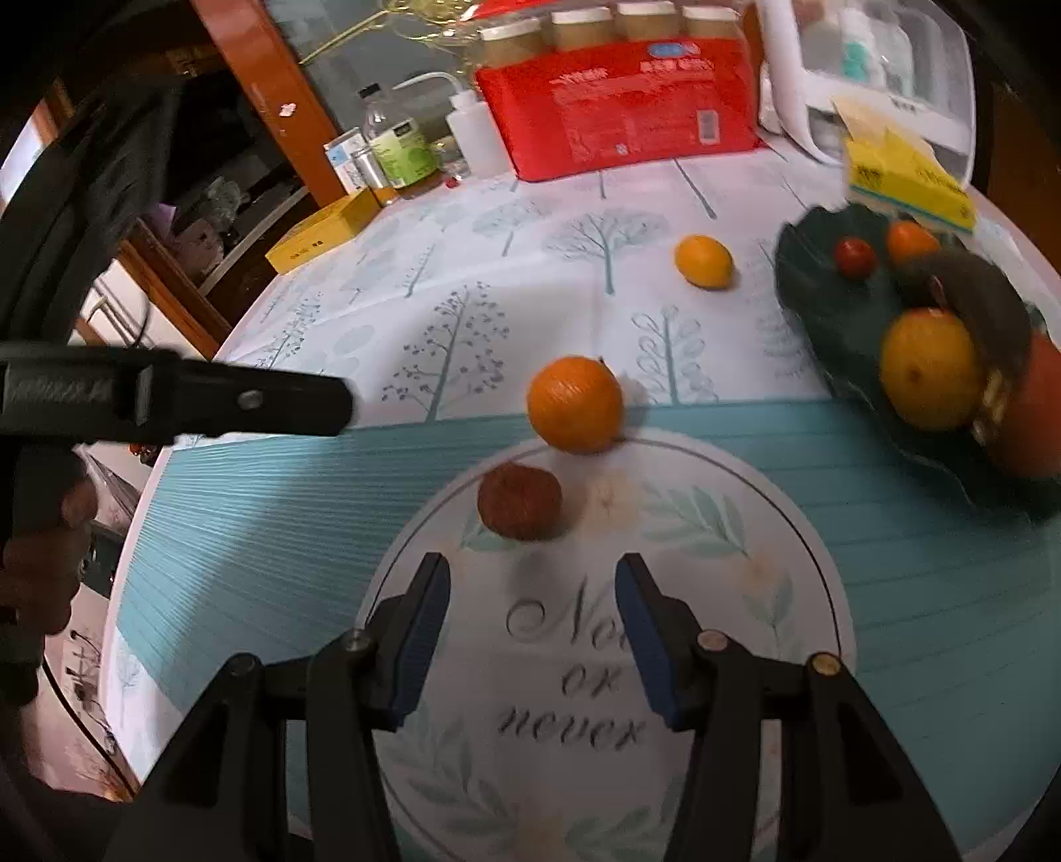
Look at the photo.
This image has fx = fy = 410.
Input: Out of the red plastic package and the round orange, which is closer in?
Options: the round orange | the red plastic package
Output: the round orange
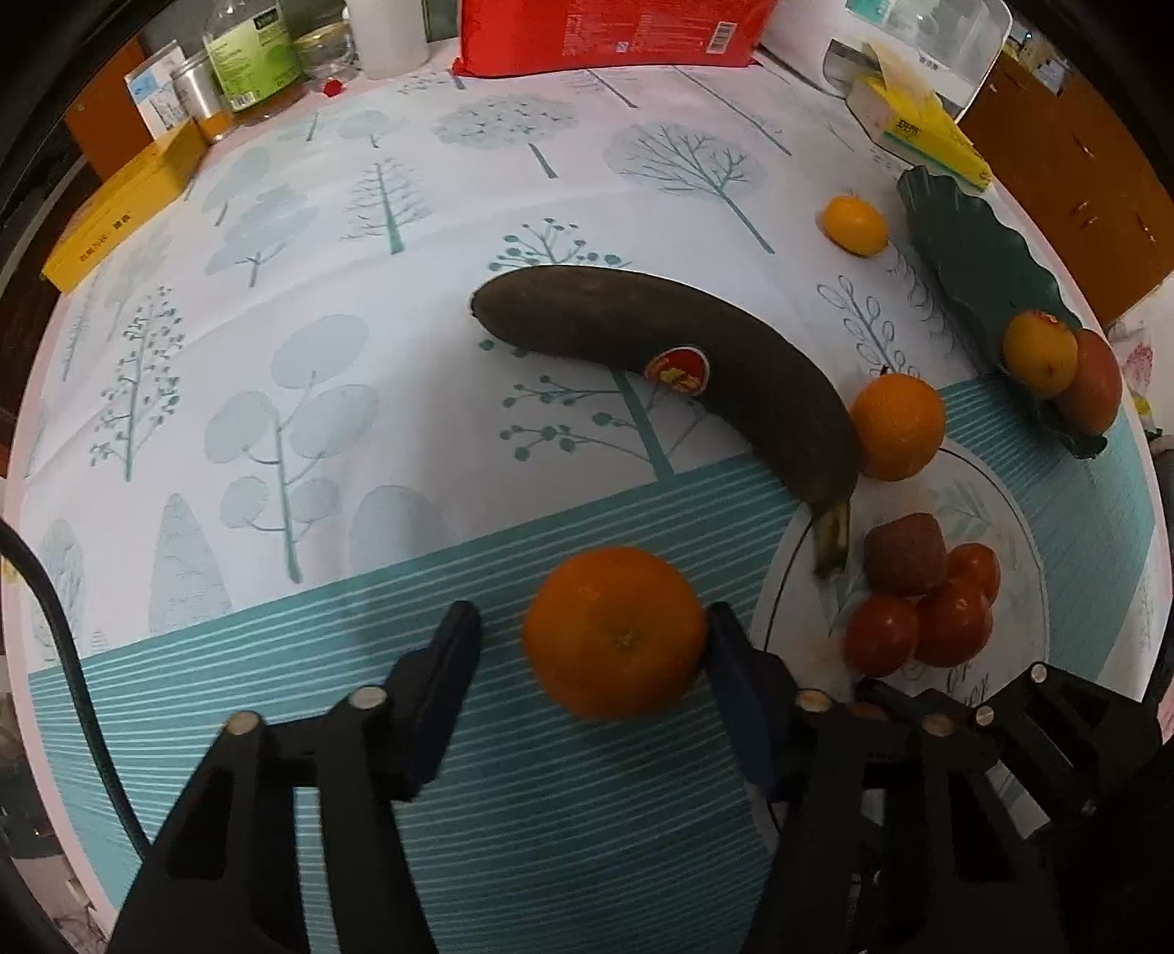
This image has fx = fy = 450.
Input: Out of the round orange mandarin and the tree-patterned table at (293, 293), which is closer in?
Options: the round orange mandarin | the tree-patterned table
Output: the round orange mandarin
